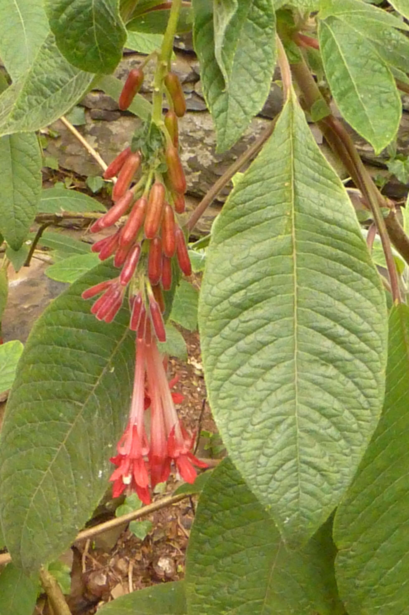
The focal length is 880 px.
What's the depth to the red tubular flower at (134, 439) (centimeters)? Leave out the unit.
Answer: 37.8
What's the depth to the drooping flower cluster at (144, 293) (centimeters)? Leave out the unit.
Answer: 34.2
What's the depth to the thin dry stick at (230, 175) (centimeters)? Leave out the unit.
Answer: 39.3
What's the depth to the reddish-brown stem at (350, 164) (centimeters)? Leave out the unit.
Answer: 39.8
